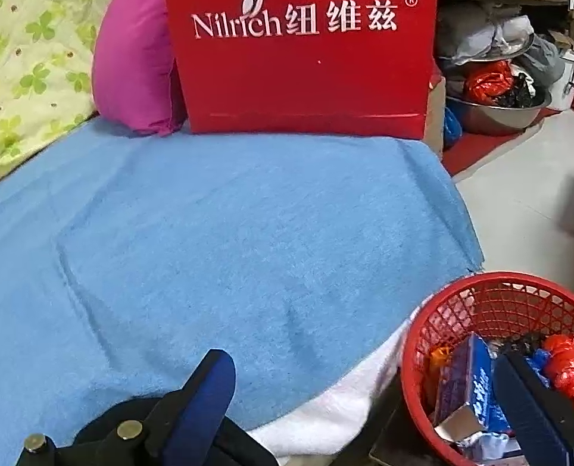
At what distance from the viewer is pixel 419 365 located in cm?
33.2

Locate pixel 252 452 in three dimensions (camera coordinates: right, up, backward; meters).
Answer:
(-0.028, -0.140, -0.206)

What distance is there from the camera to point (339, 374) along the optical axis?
0.295 meters

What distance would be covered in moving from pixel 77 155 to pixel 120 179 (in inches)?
8.93

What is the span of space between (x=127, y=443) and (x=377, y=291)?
280mm

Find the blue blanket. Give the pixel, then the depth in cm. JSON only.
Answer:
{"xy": [154, 252], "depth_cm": 35.8}

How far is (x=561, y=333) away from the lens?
1.071 ft

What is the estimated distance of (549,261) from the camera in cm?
76.5

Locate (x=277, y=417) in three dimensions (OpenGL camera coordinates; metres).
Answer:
(-0.013, -0.144, -0.262)

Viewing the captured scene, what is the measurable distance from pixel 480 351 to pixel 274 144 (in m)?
0.357

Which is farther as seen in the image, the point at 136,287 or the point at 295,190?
the point at 295,190

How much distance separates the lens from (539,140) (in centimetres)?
122.0

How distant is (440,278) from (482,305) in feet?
0.238

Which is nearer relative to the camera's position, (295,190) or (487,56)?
(295,190)

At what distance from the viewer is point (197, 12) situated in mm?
390

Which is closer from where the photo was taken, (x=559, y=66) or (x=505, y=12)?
(x=505, y=12)

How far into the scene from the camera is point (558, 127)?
130.1cm

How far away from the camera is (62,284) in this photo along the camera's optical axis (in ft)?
1.131
